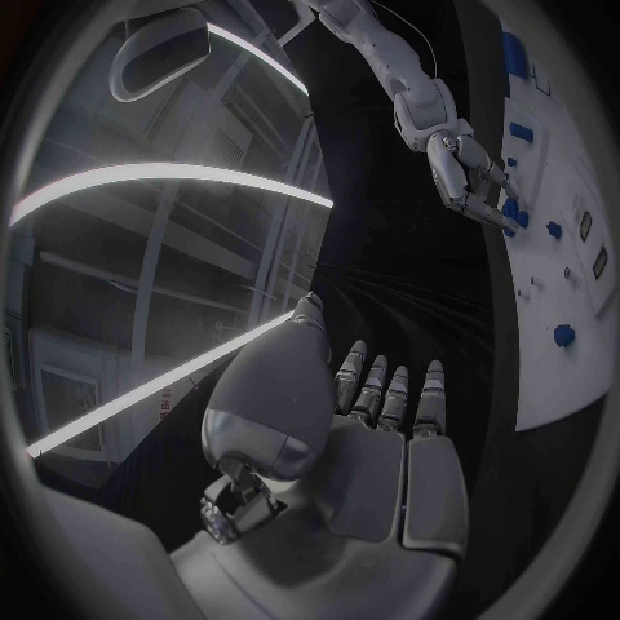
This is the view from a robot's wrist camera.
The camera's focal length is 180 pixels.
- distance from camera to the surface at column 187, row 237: 72 in
